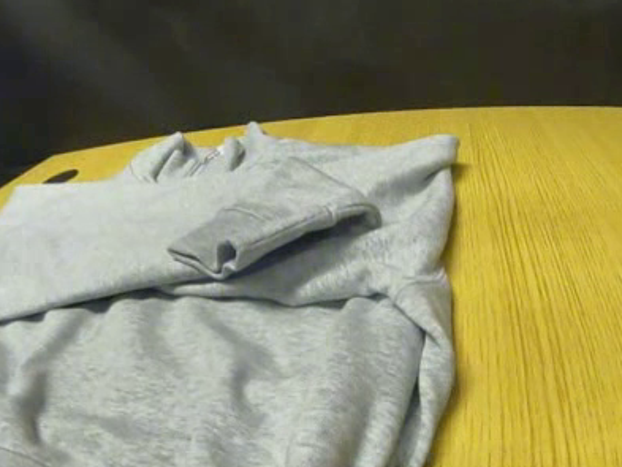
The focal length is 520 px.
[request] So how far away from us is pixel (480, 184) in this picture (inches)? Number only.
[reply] 16.4
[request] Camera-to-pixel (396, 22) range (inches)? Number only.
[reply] 23.7
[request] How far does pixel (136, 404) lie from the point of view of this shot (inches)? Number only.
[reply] 9.2
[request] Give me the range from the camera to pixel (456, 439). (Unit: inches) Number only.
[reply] 7.6
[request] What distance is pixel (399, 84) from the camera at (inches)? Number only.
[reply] 25.6
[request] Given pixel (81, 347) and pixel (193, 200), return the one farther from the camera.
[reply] pixel (193, 200)
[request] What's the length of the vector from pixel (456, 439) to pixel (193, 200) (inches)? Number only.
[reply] 11.9
